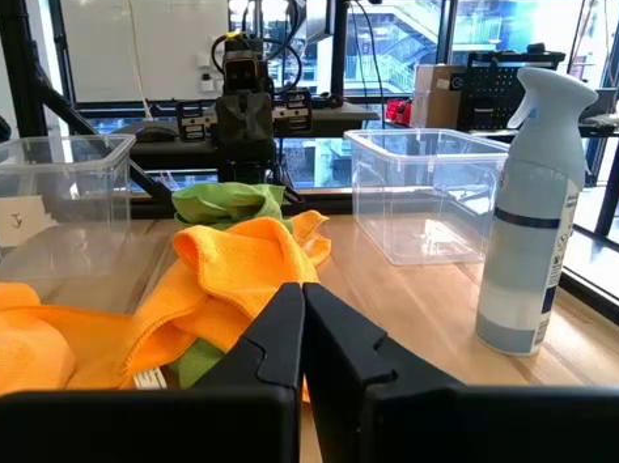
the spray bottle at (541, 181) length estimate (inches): 9
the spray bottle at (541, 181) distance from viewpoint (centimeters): 33
